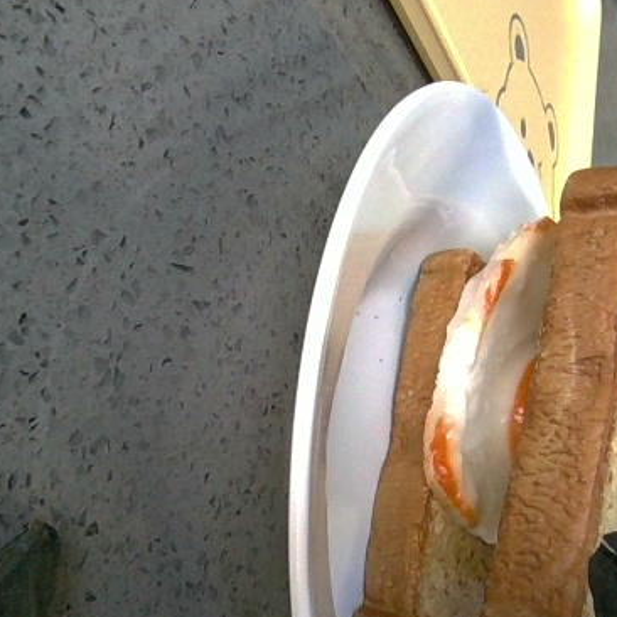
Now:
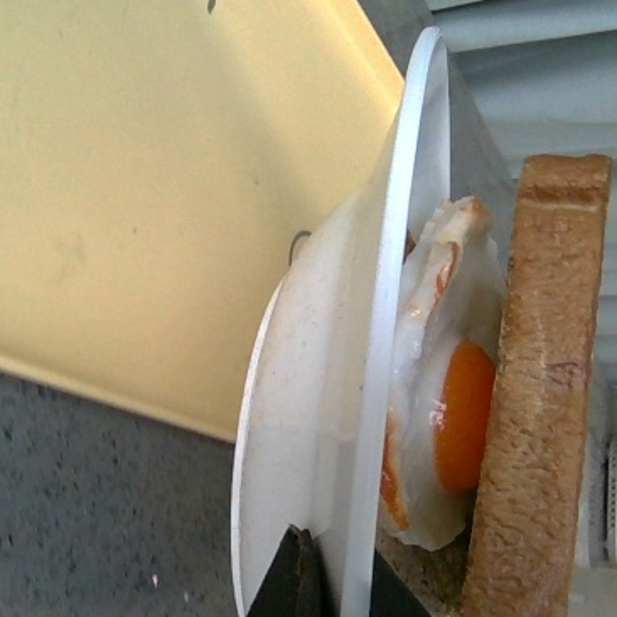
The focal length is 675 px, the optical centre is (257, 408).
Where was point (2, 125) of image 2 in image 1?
out of view
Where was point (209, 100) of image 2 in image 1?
out of view
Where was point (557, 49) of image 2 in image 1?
out of view
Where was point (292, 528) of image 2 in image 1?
on the gripper
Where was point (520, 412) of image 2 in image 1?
moved
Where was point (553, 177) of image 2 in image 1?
moved
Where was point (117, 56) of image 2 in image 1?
out of view
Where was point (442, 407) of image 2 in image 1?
moved
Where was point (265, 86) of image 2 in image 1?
out of view
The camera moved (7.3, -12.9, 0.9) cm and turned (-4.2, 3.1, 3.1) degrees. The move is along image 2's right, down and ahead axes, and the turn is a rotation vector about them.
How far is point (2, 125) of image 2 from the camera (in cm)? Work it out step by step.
Same point in image 1: out of view, so can't triangulate
Estimated depth ≈ 16.5 cm
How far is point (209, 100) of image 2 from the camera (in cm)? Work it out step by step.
Same point in image 1: out of view, so can't triangulate
Estimated depth ≈ 23.7 cm
